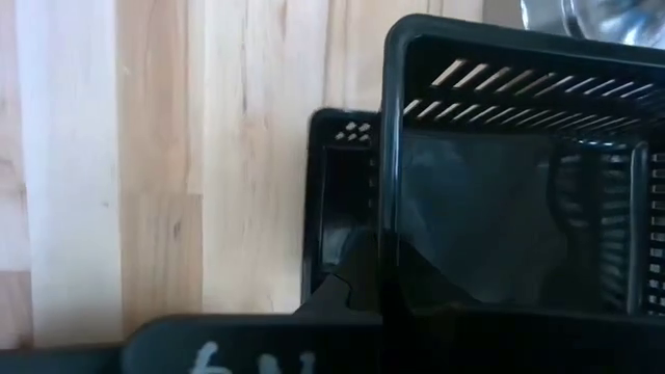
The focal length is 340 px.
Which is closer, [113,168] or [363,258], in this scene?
[363,258]

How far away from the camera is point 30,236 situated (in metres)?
0.175

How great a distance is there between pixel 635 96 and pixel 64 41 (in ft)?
0.846

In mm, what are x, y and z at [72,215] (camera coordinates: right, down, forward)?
(-141, 13, 178)

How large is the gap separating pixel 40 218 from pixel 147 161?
0.200 ft

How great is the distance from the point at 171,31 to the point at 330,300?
179mm

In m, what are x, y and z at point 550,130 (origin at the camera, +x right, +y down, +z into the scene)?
(0.111, -0.031, 0.173)

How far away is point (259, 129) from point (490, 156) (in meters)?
0.128

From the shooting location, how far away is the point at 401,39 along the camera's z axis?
0.293 feet

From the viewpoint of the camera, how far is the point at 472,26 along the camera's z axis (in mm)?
93

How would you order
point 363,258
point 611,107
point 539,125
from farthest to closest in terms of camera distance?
point 539,125 > point 611,107 > point 363,258

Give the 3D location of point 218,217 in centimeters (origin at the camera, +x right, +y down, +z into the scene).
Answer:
(-6.8, 1.6, 19.5)

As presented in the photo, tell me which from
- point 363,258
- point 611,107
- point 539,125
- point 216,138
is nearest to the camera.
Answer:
point 363,258

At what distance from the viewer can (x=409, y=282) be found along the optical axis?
0.233ft

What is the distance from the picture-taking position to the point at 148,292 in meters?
0.191

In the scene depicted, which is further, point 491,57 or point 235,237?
point 235,237

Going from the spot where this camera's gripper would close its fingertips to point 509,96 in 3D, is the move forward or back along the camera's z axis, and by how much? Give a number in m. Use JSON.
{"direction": "forward", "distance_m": 0.021}

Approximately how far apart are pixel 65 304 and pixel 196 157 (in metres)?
0.107

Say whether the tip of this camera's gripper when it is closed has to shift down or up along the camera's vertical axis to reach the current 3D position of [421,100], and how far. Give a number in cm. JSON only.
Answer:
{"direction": "up", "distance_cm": 5.5}

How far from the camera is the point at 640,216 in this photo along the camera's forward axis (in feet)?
0.608

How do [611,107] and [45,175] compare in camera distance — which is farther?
[45,175]

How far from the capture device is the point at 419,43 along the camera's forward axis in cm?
9.3

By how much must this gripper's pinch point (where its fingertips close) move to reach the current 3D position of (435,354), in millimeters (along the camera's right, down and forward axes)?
(6, 8, -55)

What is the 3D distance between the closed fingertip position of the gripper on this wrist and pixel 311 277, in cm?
10.7

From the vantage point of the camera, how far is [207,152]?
19.0cm

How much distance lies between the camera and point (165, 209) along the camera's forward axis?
188mm

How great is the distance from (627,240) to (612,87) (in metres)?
0.112
